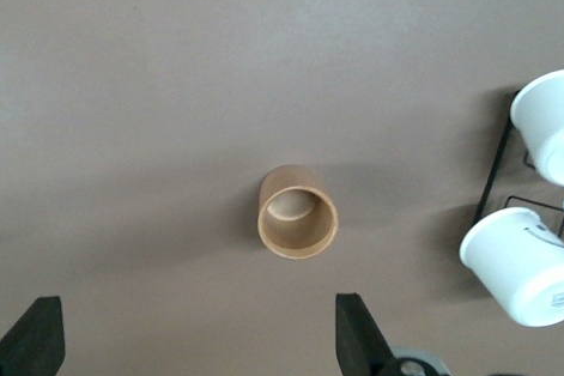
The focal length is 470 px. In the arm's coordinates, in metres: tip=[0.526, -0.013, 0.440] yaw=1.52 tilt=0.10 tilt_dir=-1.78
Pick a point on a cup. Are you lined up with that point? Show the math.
Cup: pixel (538, 279)
Going straight down, the gripper lands at: (253, 143)
Gap right in the image ≈ 0.274 m
Gap up in the image ≈ -0.109 m
Image right, in the arm's axes = (cos(yaw), sin(yaw)) = (cos(1.52), sin(1.52)) = (0.051, 0.999)
Image up, in the arm's axes = (-sin(yaw), cos(yaw)) = (-0.999, 0.051)
Move = gap right * image right + gap up * image up = 0.274 * (0.051, 0.999) + (-0.109) * (-0.999, 0.051) = (0.123, 0.268) m
Target = tip + move = (0.526, -0.013) + (0.123, 0.268) = (0.649, 0.255) m
Distance to move = sqrt(0.123^2 + 0.268^2) = 0.295 m
Lined up (within 0.02 m)? 0.295 >= 0.02, so no
